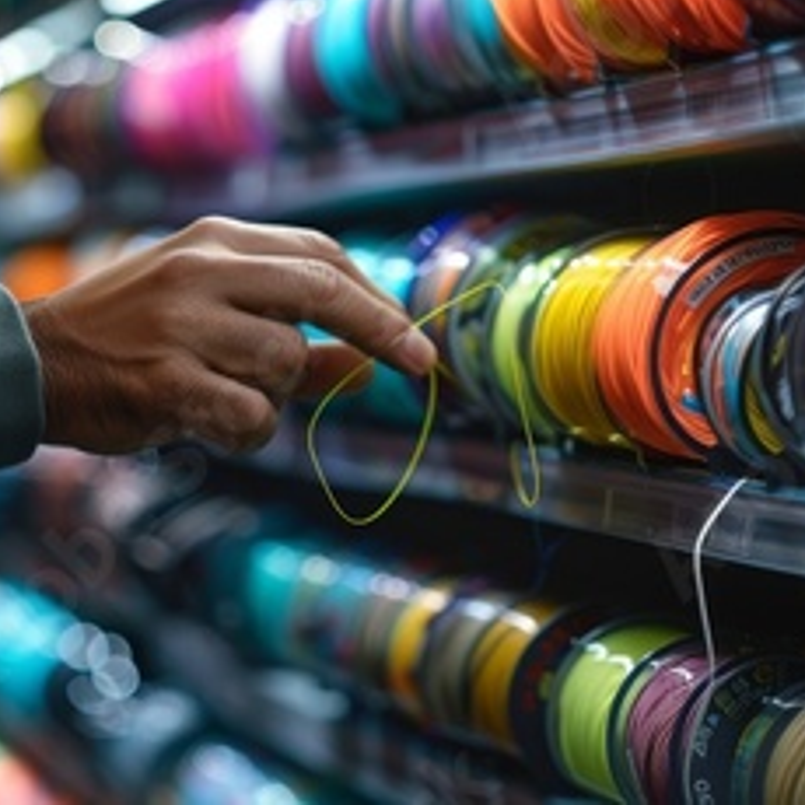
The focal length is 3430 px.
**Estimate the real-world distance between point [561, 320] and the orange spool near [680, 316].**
0.09 meters

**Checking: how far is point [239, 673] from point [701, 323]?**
0.68 meters

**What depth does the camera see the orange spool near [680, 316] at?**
1.44 meters

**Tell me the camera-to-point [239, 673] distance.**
2.06 meters

